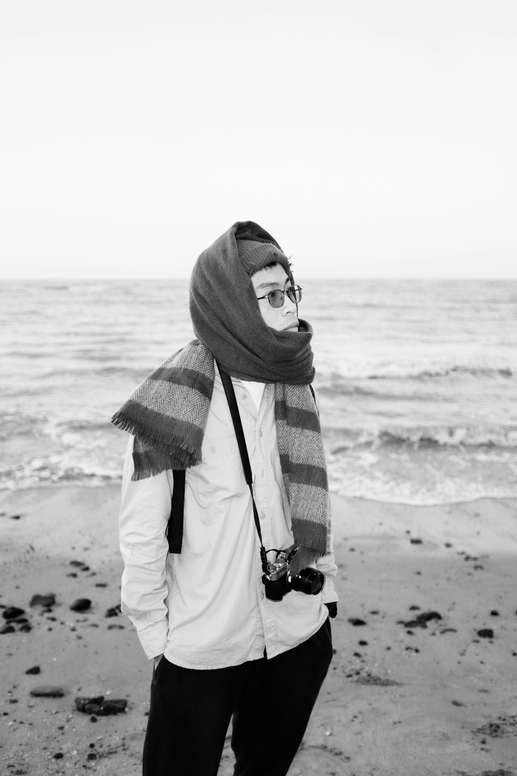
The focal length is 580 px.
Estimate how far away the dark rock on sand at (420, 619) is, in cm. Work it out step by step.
Edges: (405, 628), (437, 612)
Physical span ≈ 25.2 cm
Apparent span = √((437 − 405)² + (628 − 612)²) = 36 px
Depth = focal length × physical span ÷ apparent span = 580 × 25.2 ÷ 36 = 406.0 cm
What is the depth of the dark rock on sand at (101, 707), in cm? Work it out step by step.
Edges: (75, 706), (127, 706)
Physical span ≈ 28.2 cm
Apparent span = 127 − 75 = 52 px
Depth = focal length × physical span ÷ apparent span = 580 × 28.2 ÷ 52 = 314.5 cm
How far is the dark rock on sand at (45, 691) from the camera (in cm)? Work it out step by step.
Edges: (29, 692), (64, 692)
Physical span ≈ 19.3 cm
Apparent span = 64 − 29 = 35 px
Depth = focal length × physical span ÷ apparent span = 580 × 19.3 ÷ 35 = 319.8 cm
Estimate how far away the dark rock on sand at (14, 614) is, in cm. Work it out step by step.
Edges: (2, 615), (24, 611)
Physical span ≈ 15.5 cm
Apparent span = √((24 − 2)² + (615 − 611)²) = 22 px
Depth = focal length × physical span ÷ apparent span = 580 × 15.5 ÷ 22 = 408.6 cm
